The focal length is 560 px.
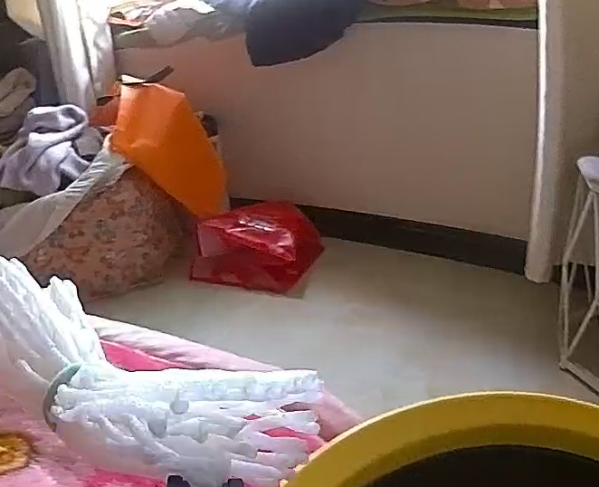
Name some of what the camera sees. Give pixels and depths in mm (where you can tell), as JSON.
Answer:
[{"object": "white foam net", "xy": [118, 378]}, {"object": "red bag", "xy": [254, 244], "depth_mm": 1470}, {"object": "floral basket", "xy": [108, 235], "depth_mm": 1419}, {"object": "yellow bin", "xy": [525, 415], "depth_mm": 256}, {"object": "orange bag", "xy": [167, 145], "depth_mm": 1463}]

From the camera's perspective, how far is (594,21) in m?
0.93

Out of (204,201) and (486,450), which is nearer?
(486,450)

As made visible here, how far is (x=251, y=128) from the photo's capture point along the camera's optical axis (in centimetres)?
164.6

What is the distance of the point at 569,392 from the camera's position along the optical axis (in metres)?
1.00

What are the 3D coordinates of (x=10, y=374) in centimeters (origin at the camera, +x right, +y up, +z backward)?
(-9.2, -3.9, -15.6)

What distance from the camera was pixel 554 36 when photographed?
3.039 ft

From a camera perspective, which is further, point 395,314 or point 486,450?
point 395,314

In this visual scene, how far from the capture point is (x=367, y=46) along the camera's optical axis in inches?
53.75

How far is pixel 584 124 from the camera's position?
3.314 ft

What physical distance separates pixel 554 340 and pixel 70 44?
64.40 inches

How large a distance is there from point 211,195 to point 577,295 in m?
1.01

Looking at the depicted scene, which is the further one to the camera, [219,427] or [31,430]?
[31,430]

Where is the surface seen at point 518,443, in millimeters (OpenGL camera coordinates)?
(114, -94, -254)

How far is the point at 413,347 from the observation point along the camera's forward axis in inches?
46.95

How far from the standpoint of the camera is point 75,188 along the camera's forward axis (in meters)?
1.36

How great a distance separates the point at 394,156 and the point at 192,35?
704 millimetres

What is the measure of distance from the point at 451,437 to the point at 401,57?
1.24 meters
